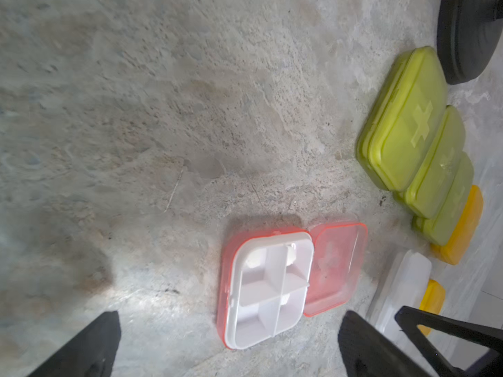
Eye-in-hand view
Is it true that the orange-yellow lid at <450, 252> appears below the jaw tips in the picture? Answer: No.
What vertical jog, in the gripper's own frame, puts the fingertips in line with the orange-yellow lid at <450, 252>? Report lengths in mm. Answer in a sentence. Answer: The up/down move of the end effector in its own frame that lines it up with the orange-yellow lid at <450, 252> is 114 mm down.
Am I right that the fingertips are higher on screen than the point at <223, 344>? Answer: Yes.
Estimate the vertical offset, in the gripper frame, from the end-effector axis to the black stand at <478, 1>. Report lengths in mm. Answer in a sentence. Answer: The up/down move of the end effector in its own frame that lines it up with the black stand at <478, 1> is 133 mm up.
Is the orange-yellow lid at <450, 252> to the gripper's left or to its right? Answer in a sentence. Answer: The side of the gripper that the orange-yellow lid at <450, 252> is on is the right.
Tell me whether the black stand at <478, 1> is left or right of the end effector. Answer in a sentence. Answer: Horizontally, the black stand at <478, 1> is offset from the gripper to the right.
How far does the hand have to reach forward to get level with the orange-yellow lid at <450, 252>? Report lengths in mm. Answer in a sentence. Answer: Projected onto the approach axis, the distance from the fingertips to the orange-yellow lid at <450, 252> comes to 165 mm.
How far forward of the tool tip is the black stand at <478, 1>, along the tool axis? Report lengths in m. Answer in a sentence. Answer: The forward offset of the black stand at <478, 1> from the gripper's fingertips along the gripper's axis is 0.187 m.
